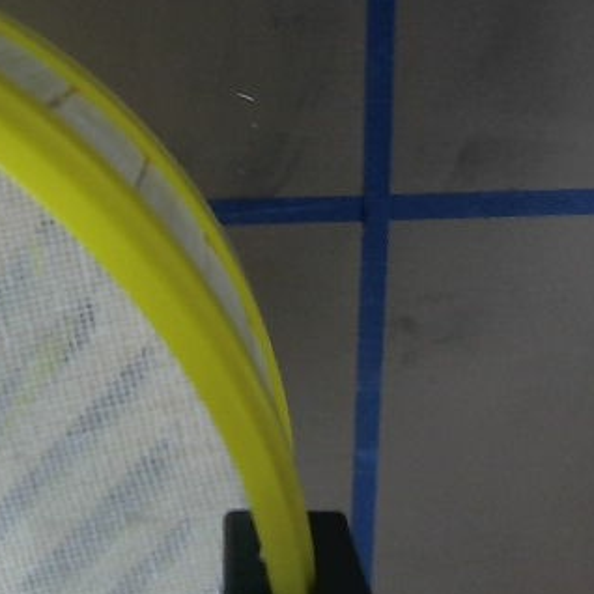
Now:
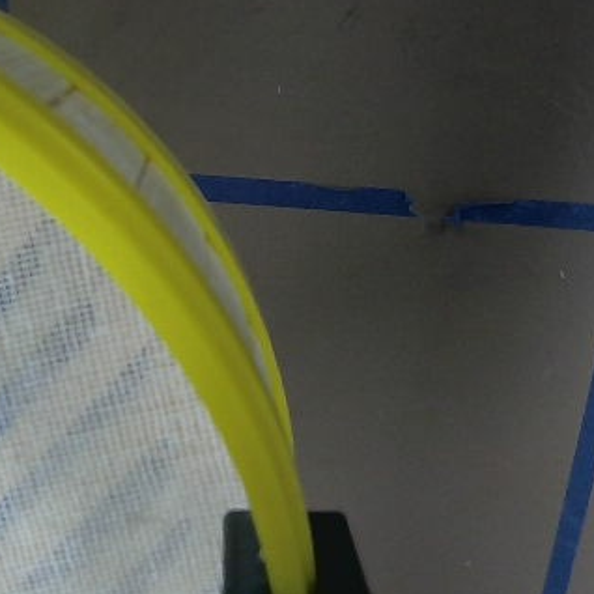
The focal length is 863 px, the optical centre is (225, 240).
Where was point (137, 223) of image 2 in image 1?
moved
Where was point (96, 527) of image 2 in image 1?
moved
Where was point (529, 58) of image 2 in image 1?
out of view
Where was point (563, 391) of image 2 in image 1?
out of view
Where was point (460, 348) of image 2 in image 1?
out of view
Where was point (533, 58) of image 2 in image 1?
out of view
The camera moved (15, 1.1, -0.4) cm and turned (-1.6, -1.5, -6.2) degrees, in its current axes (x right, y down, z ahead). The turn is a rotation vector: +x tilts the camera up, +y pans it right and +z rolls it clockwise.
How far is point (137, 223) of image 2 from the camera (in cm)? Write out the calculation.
Match in image 1: it moved, so can't triangulate
Estimated depth ~ 11.9 cm
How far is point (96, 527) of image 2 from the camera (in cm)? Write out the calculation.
Match in image 1: it moved, so can't triangulate
Estimated depth ~ 18.4 cm
